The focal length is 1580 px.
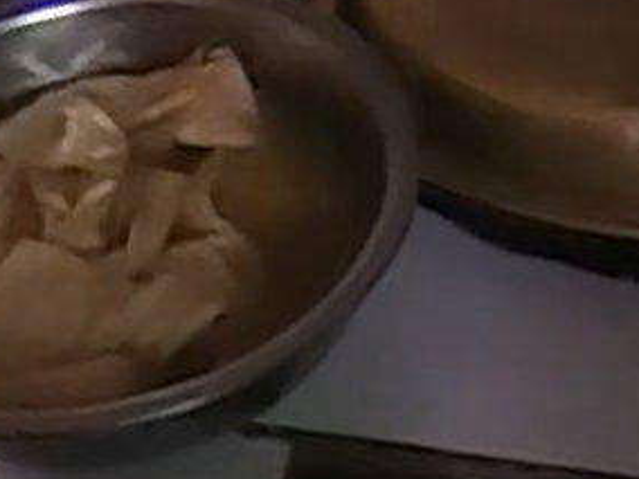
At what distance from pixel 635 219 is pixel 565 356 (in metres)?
0.07

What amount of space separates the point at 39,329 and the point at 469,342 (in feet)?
0.67

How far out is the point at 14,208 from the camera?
29.90 inches

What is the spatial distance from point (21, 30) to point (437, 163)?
22.9 cm

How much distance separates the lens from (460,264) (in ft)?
2.51

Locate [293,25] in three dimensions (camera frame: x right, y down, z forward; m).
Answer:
(-0.012, -0.104, 0.764)

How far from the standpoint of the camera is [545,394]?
759mm

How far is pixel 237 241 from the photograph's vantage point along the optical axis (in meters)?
0.72

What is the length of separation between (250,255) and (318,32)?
0.12m

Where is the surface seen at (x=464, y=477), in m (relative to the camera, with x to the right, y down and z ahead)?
(0.062, 0.102, 0.682)

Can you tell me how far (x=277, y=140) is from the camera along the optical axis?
2.503 feet

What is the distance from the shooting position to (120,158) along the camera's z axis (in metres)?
0.78

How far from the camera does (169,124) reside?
782 mm

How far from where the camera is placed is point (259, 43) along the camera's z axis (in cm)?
77.6

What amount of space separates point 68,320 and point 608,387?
0.25 m

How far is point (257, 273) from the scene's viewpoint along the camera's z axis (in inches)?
27.83

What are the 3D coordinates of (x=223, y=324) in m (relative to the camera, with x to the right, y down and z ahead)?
(-0.041, 0.037, 0.696)
